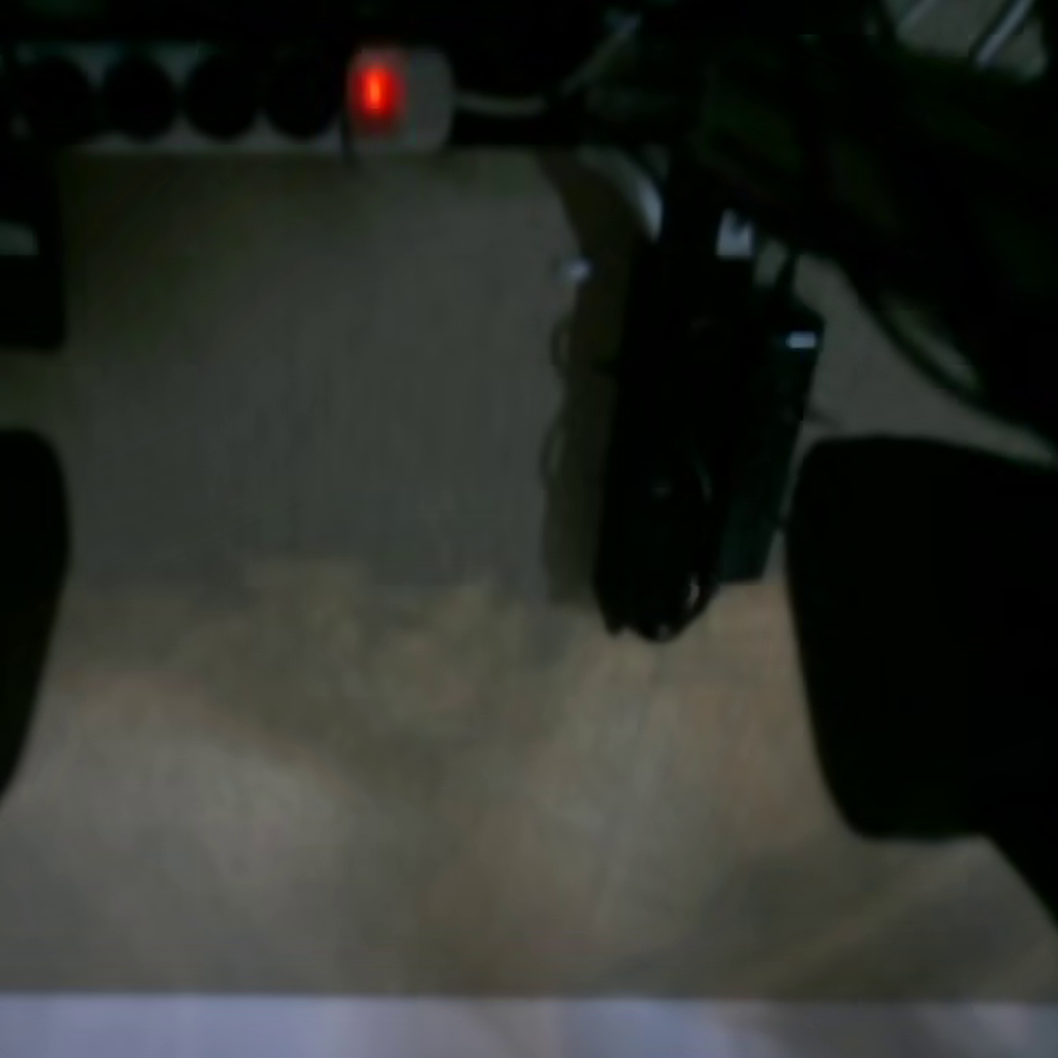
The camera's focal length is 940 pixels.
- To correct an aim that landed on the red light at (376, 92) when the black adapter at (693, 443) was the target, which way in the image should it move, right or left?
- Right
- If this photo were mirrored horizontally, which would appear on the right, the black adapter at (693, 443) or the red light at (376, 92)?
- The red light
